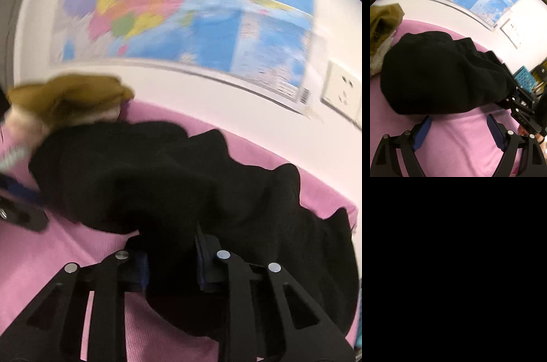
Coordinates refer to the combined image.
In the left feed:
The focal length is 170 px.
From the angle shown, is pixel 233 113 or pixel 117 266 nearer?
pixel 117 266

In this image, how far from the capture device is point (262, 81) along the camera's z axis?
9.65 inches

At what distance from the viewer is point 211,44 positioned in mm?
247

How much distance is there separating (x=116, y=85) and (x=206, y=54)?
19.5cm

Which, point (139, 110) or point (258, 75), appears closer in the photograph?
point (258, 75)

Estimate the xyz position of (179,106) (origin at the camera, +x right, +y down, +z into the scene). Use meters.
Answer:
(-0.002, -0.161, 0.351)

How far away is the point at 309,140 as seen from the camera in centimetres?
25.2

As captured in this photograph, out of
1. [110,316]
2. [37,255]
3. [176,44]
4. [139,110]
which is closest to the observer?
[110,316]

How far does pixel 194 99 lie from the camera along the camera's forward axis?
1.073 feet

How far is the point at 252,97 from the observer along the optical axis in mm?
271

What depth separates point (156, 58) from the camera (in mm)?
306

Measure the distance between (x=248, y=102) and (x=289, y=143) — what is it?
110 mm

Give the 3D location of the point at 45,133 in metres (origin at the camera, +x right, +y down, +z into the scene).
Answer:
(-0.240, -0.086, 0.229)

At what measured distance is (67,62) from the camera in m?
0.418

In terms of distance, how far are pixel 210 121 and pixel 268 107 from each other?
123 mm

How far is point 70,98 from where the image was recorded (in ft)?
0.710

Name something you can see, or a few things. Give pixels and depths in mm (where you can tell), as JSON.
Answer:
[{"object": "black garment", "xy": [170, 181]}, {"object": "pink bed", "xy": [16, 265]}, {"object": "map", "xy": [184, 36], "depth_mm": 255}]

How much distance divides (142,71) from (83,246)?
0.376 m
